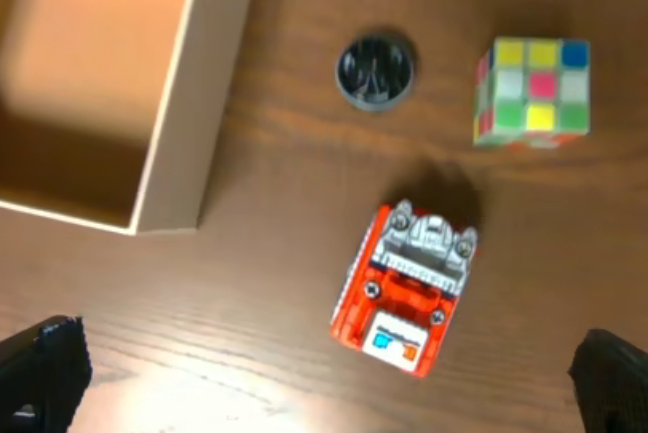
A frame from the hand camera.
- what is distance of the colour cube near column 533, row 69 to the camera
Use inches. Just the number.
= 12.0
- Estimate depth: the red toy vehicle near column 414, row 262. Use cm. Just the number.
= 29.5
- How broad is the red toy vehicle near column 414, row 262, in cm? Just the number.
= 6.6
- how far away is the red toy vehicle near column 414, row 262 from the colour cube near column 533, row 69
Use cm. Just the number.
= 13.4
